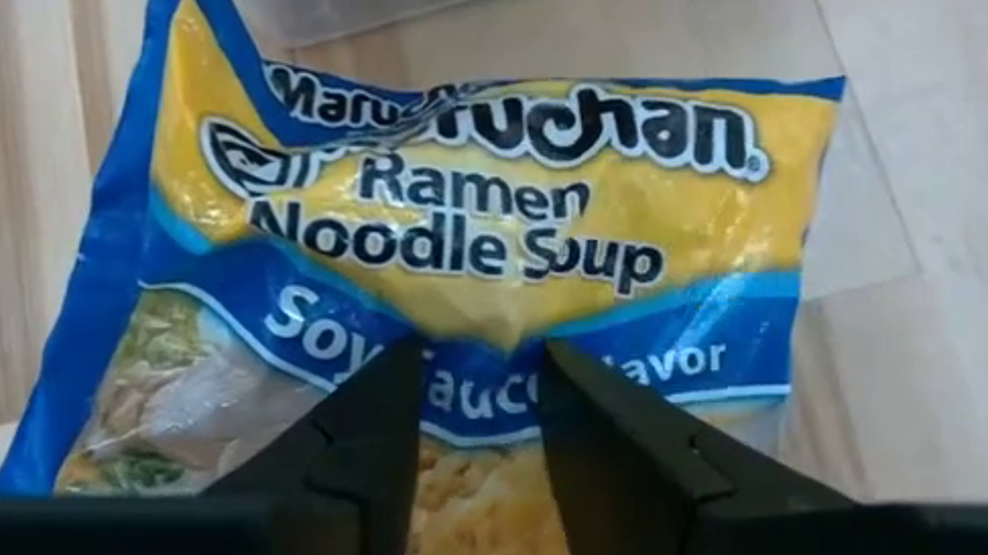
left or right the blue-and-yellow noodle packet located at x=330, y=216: left
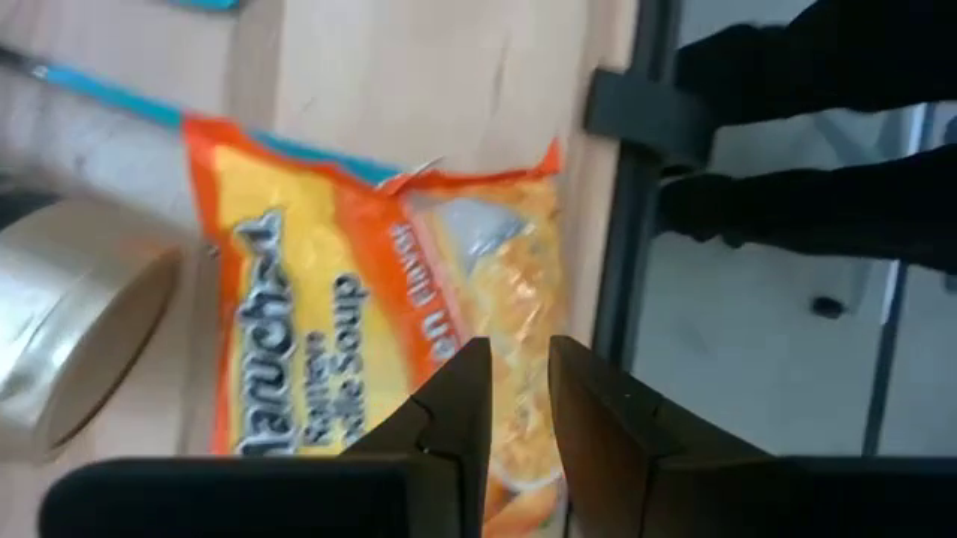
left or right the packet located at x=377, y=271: left
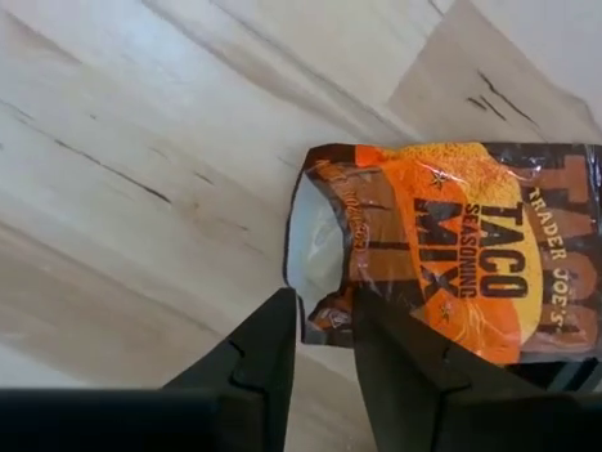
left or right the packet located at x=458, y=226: right
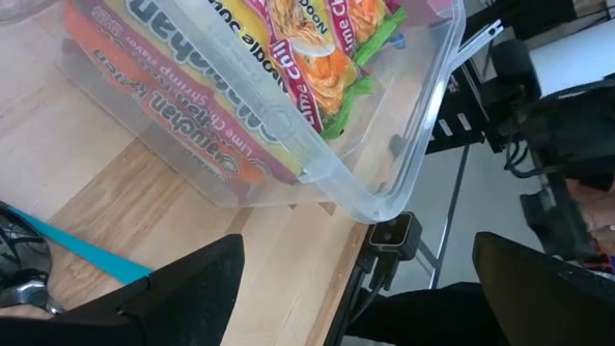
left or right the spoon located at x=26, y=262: left
